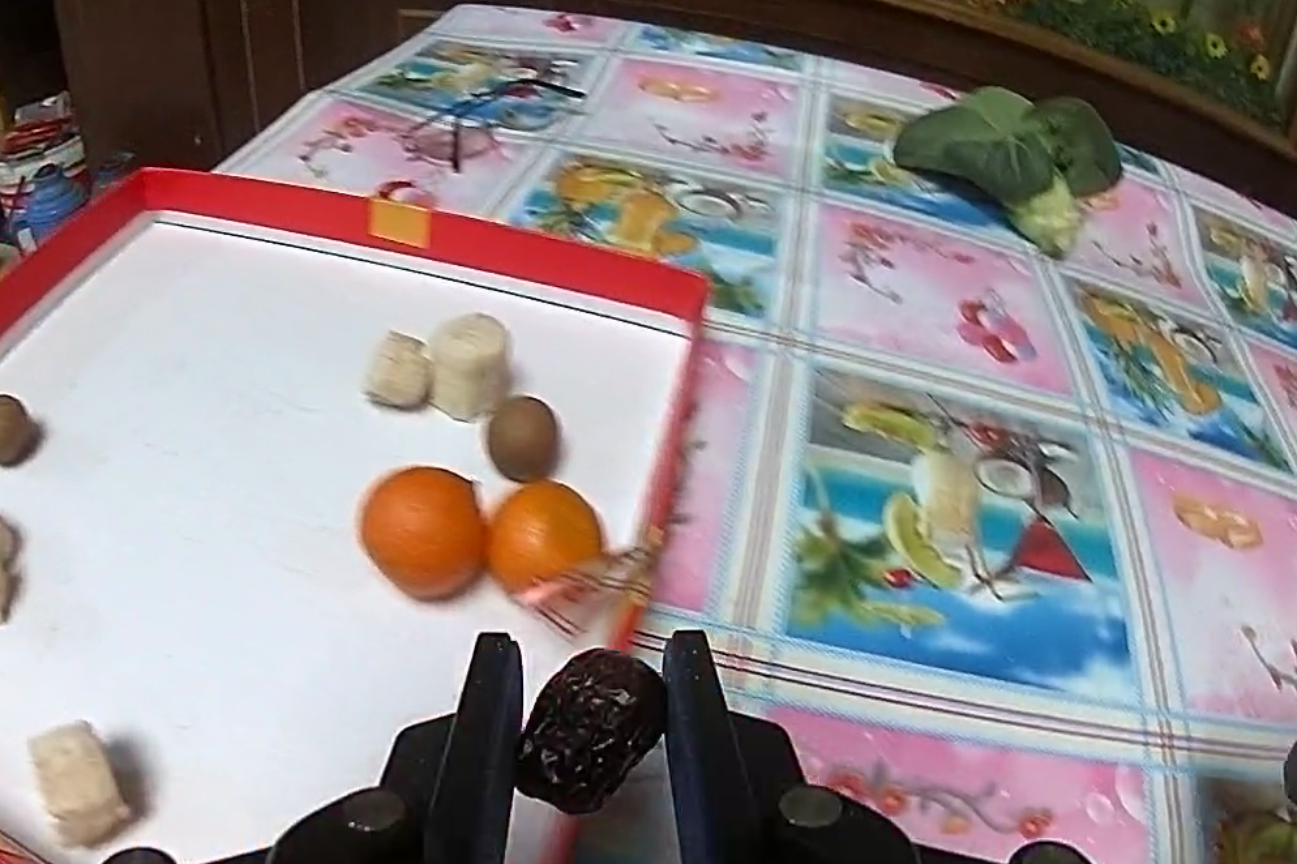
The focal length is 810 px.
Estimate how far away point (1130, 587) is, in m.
0.231
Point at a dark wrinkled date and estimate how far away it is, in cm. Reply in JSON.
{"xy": [595, 721], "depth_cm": 11.4}
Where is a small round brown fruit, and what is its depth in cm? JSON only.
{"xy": [522, 439], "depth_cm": 23.1}
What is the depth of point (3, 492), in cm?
20.8
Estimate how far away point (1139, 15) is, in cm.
96.7
